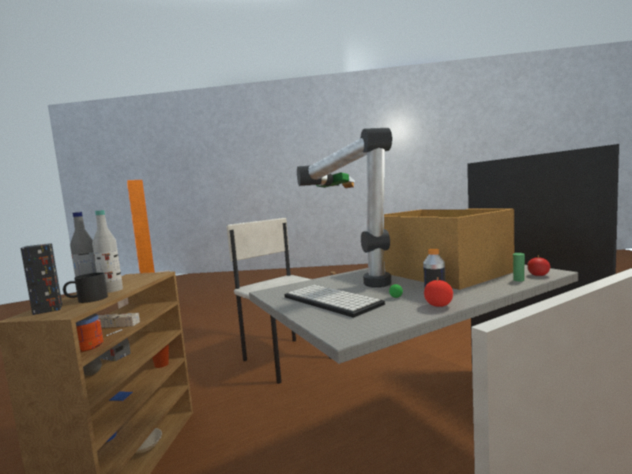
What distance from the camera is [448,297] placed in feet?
2.996

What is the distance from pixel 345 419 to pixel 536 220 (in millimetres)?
1179

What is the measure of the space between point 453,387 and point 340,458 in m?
0.718

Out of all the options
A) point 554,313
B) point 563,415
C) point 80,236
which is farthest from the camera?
point 80,236

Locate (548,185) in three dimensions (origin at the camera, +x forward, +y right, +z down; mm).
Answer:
(1423, 934, -208)

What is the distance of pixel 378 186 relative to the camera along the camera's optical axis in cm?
111.5

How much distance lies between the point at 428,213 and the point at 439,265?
1.669ft

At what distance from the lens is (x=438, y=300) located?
914 mm

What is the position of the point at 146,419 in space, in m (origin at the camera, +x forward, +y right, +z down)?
(1.424, -0.681, 0.731)

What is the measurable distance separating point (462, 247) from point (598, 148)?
0.688m

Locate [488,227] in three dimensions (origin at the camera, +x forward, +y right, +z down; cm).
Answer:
(113.7, 55.3, -2.9)

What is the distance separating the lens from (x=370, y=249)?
1166mm

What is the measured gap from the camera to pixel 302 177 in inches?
48.88

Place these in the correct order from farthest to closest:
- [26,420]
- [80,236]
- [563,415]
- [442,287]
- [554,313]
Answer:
[80,236] > [26,420] > [442,287] > [563,415] > [554,313]

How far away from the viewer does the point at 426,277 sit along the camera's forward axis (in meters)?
1.066

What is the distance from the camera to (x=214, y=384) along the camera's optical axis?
194.7 cm

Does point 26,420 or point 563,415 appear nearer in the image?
point 563,415

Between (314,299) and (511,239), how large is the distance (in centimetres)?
71.6

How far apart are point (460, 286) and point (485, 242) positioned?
6.97 inches

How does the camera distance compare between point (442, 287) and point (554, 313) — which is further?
point (442, 287)

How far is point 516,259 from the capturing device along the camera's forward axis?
111.4cm

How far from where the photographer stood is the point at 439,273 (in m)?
1.045
